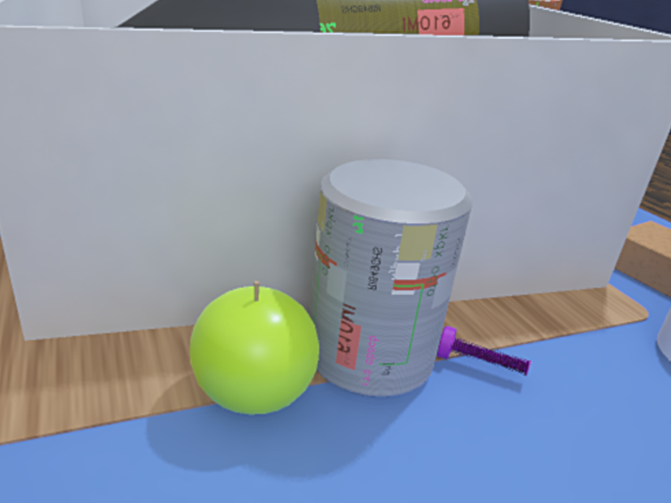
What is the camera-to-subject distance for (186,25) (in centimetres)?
36.0

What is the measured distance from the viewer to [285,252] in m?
0.342

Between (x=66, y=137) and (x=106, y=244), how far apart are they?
0.202 ft

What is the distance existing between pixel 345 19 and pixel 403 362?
0.230 meters

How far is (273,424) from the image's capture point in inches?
11.23

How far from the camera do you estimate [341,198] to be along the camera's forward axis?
0.266 m

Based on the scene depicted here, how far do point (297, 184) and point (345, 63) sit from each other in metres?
0.069

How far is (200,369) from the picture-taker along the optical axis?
0.263 metres

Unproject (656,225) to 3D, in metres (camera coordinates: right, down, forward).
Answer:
(0.255, -0.020, 0.482)

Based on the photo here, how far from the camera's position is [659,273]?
0.442 m

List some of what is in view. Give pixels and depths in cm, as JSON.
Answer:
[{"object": "can", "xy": [385, 272], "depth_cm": 26.7}, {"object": "box", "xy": [668, 259], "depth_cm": 43.4}, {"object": "bolt", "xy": [478, 352], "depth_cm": 33.5}]

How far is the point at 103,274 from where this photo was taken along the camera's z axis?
312 millimetres

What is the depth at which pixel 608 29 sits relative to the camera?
42.1cm

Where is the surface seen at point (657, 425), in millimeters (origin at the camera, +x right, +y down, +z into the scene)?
(170, 93, 317)
